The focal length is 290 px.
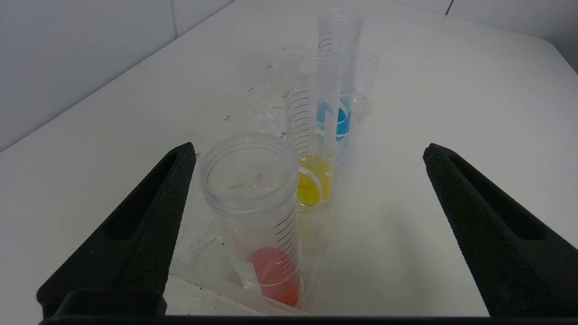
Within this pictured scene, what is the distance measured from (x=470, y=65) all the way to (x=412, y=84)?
0.475 feet

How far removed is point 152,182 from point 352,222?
0.561 feet

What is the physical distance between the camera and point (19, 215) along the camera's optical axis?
196 millimetres

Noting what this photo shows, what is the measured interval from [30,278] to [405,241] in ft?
0.817

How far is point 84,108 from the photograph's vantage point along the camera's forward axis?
273 millimetres

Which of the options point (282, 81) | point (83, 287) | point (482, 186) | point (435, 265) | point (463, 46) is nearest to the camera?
point (83, 287)

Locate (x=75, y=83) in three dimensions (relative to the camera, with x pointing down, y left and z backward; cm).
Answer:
(-7.2, 19.8, -27.0)

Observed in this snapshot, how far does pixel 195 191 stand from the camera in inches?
8.93

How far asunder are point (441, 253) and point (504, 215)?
15.7 centimetres

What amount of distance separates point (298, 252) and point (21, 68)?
0.833ft

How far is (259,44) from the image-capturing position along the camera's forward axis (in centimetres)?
41.0

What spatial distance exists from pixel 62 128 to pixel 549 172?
1.559 ft

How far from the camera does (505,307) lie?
0.073 meters

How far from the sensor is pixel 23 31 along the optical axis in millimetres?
218

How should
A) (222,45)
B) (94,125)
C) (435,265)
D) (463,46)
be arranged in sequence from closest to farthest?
(435,265), (94,125), (222,45), (463,46)

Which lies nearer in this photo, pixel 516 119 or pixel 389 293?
pixel 389 293

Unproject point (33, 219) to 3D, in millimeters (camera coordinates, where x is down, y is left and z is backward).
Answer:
(40, 171, -195)

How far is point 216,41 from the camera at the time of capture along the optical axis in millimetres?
397

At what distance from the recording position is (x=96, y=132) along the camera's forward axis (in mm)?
256

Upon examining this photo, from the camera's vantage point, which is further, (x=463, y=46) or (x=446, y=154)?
(x=463, y=46)

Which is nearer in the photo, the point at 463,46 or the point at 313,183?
the point at 313,183

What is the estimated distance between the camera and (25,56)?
22.4 centimetres

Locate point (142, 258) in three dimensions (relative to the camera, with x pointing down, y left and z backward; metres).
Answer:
(0.025, 0.036, -0.073)
